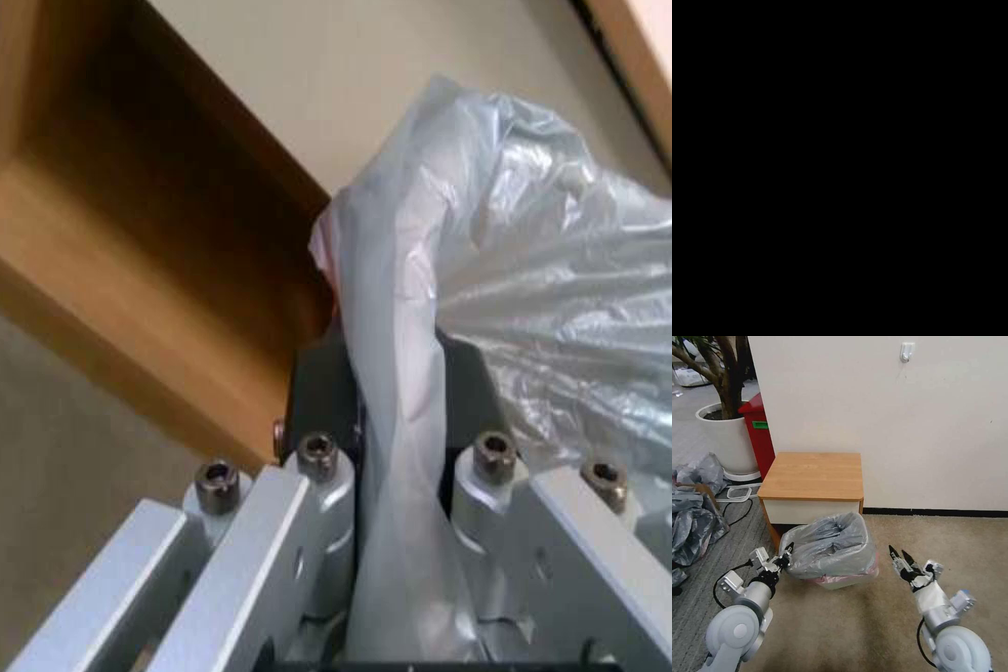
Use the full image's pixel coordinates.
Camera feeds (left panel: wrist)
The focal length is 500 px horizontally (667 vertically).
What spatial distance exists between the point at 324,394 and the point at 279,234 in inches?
19.99

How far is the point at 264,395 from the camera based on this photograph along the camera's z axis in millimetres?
496

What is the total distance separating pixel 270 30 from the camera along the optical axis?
9.92 inches

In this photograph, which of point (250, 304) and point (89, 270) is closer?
point (89, 270)

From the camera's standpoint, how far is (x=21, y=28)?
266mm

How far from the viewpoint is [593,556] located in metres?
0.070

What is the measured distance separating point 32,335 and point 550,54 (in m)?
0.412

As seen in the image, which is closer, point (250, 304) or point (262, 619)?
point (262, 619)

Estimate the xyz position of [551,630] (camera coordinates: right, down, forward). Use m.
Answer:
(0.035, 0.035, 0.080)

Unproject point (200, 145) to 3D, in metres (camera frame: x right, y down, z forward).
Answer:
(-0.153, -0.162, 0.561)

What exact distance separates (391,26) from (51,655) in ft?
0.790

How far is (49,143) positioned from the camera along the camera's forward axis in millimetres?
420

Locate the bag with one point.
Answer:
(558,294)

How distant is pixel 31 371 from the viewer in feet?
1.338

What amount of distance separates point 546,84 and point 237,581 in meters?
0.249

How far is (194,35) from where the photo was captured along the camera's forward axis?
0.257 metres

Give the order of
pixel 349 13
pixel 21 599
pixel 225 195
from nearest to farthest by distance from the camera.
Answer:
pixel 349 13 < pixel 21 599 < pixel 225 195

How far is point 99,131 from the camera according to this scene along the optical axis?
0.465 meters
